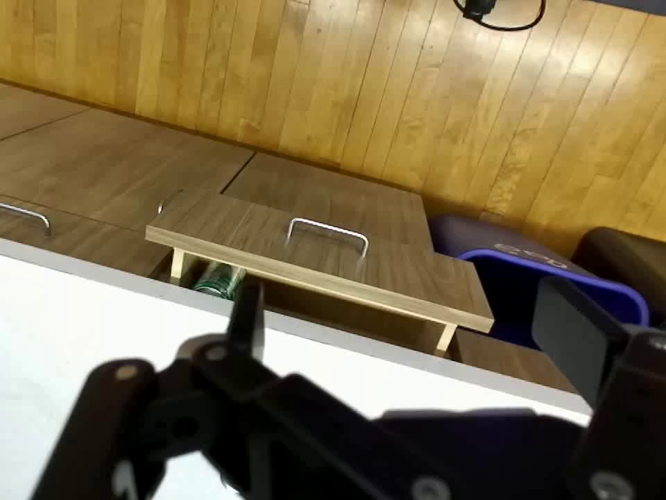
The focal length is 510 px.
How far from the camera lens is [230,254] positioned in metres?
0.616

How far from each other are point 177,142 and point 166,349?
2.483ft

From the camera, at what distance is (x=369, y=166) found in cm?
136.8

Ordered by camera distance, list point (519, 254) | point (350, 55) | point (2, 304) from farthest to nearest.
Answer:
1. point (350, 55)
2. point (519, 254)
3. point (2, 304)

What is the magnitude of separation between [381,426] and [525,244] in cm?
124.1

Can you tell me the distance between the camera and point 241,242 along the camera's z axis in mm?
643

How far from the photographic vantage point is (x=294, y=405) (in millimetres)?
91

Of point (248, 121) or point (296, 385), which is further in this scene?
point (248, 121)

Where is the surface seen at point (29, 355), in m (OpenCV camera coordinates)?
(-0.386, 0.134, 0.625)

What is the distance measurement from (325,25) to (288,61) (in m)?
0.123

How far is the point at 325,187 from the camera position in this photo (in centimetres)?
122.5

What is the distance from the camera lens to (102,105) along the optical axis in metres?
1.352

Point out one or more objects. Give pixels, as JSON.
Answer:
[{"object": "blue bin", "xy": [550, 268]}]

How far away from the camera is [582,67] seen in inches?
48.09

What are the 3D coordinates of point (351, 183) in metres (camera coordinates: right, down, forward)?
(0.045, -0.170, 1.305)

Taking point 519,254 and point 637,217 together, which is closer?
point 519,254

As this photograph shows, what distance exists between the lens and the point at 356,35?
4.063 feet

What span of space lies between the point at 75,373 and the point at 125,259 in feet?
0.540
